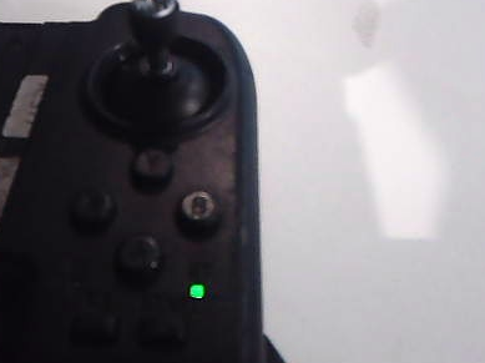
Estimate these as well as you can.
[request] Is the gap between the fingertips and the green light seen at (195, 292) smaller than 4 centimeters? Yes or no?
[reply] Yes
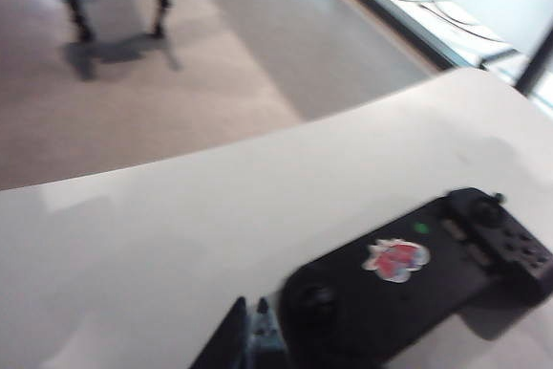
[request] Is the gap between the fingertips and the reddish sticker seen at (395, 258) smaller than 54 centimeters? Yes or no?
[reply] Yes
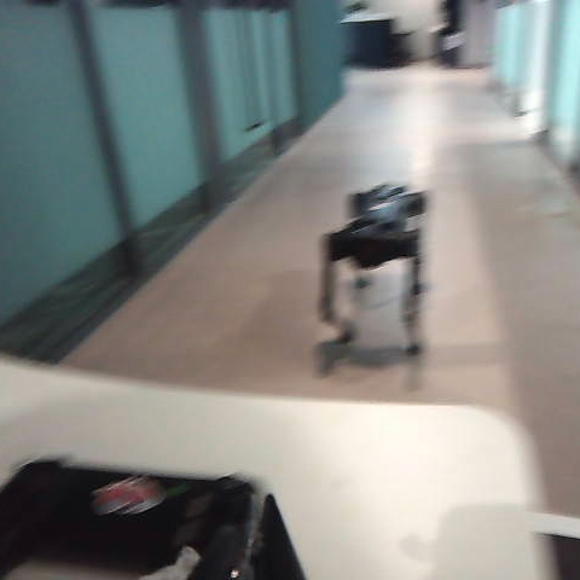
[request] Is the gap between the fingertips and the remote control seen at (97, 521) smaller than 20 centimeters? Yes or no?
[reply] No
